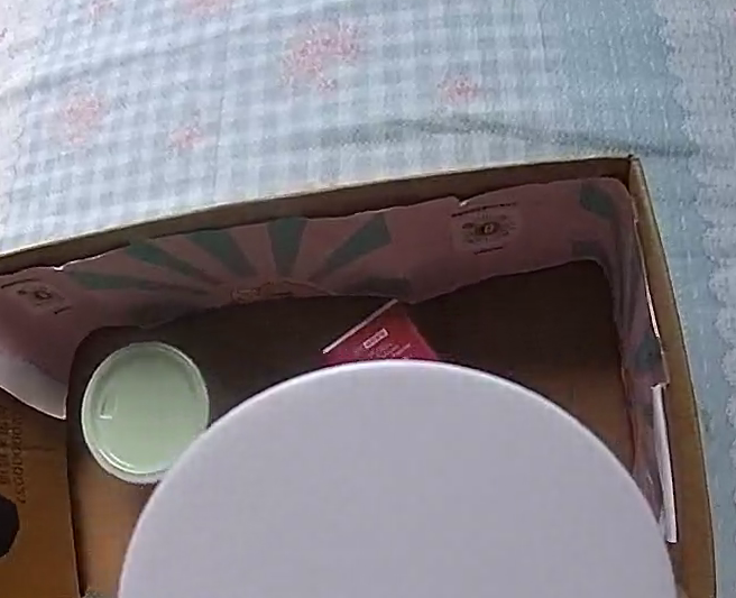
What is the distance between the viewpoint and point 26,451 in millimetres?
325

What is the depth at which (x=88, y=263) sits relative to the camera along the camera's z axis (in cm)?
29.4

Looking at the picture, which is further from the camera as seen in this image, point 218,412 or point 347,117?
point 347,117

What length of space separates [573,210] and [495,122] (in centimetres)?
10.3

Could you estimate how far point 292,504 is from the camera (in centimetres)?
8.0

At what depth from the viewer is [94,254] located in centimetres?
29.2

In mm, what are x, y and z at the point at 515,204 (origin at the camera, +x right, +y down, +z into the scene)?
(58, -38, 266)

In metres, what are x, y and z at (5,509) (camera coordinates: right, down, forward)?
(-0.096, 0.053, 0.156)

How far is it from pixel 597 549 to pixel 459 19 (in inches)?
14.33

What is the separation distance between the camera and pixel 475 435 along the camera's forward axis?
0.266 feet

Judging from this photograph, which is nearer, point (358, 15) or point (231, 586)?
point (231, 586)

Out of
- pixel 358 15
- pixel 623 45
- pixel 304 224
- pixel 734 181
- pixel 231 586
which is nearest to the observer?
pixel 231 586

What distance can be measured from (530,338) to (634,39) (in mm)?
187

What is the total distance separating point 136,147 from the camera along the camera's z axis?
414mm

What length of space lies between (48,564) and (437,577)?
315 mm

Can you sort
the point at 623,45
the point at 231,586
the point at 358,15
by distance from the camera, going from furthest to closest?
the point at 358,15, the point at 623,45, the point at 231,586

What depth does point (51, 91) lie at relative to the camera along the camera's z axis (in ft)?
1.484

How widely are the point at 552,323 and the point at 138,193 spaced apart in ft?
0.834

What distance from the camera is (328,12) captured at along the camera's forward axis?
0.406m

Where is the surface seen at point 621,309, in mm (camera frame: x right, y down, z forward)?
(112, 3, 291)

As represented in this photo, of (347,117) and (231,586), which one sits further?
(347,117)

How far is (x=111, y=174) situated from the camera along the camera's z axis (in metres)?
0.413

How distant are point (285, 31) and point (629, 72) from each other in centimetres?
20.9
